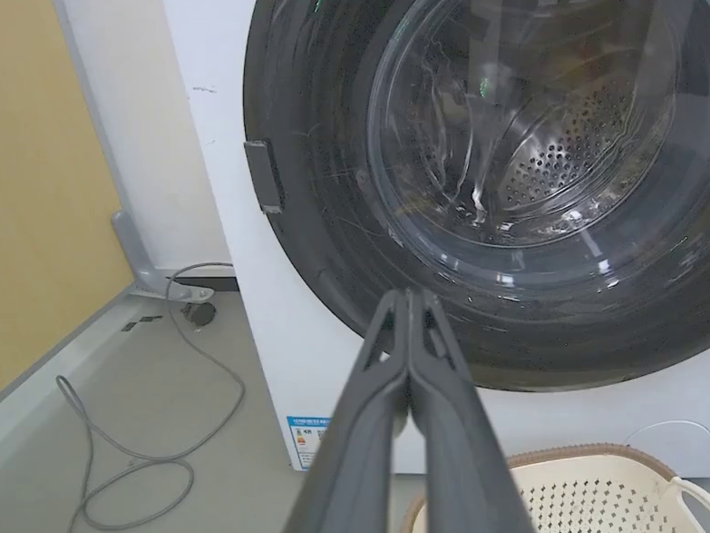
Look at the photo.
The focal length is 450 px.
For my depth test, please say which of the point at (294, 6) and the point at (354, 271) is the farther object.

point at (354, 271)

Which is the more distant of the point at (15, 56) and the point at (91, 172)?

point at (91, 172)

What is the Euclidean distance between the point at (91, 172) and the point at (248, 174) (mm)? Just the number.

722

